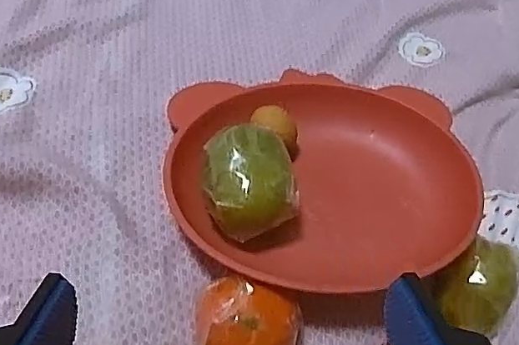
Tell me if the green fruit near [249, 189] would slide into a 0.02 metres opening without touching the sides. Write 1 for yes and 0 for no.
0
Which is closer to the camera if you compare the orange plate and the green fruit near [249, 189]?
The green fruit
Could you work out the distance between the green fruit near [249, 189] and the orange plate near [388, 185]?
Around 0.089 metres
